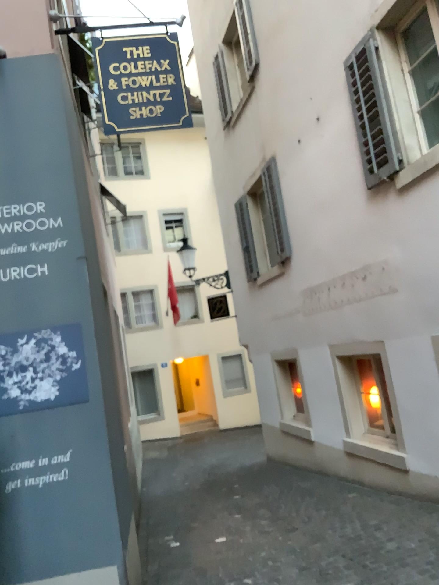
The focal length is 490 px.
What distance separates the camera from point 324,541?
13.6ft

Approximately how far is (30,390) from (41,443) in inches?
13.0

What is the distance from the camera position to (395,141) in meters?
4.52

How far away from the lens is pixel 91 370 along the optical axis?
314 cm

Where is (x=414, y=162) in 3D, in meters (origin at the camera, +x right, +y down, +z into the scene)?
(1.73, -1.10, 4.35)

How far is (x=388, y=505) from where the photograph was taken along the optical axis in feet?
16.0

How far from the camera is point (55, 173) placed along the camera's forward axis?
3.34m

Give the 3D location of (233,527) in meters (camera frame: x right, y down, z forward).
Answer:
(0.15, 2.41, 4.89)

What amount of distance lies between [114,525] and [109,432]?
586 mm

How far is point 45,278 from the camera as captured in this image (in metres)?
3.22

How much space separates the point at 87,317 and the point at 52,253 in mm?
490

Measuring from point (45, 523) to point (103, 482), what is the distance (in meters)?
0.40

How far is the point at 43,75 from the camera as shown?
3.45 meters

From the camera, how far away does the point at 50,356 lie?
312cm

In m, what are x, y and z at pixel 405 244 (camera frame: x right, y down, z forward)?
(1.72, -0.39, 4.55)

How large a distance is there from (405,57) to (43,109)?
322cm

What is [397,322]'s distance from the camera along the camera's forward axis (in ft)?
15.8
